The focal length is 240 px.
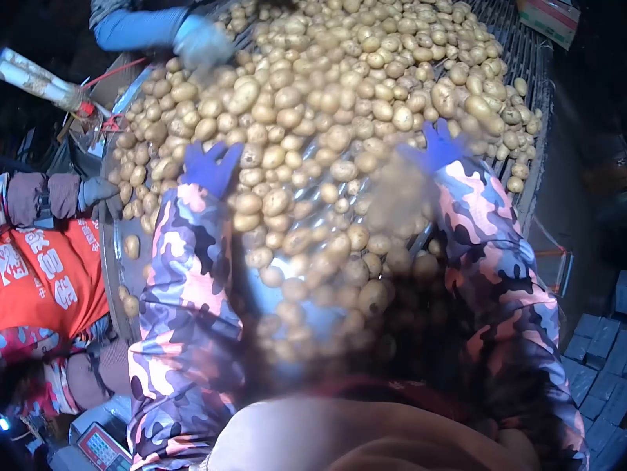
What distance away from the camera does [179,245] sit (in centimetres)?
27.2

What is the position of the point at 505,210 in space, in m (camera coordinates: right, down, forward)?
(0.258, -0.035, 0.249)

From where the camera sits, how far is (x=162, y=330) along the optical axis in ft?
0.77

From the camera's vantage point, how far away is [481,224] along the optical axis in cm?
25.4

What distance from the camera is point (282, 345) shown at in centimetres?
43.3

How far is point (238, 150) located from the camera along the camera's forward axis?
36.4cm

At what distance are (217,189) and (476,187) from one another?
0.38 metres

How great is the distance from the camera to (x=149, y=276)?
287mm

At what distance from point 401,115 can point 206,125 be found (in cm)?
35.9

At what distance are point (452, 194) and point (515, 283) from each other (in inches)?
5.93

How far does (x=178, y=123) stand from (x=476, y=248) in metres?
0.56

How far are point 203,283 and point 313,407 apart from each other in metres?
0.20

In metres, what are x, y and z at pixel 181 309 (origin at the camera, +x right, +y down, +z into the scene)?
(-0.154, 0.085, 0.241)

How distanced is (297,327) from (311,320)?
3.2 cm

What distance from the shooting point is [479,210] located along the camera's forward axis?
0.26 metres

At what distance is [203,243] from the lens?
0.967ft

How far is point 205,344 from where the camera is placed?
9.38 inches

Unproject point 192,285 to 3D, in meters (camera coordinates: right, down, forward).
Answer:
(-0.149, 0.060, 0.265)
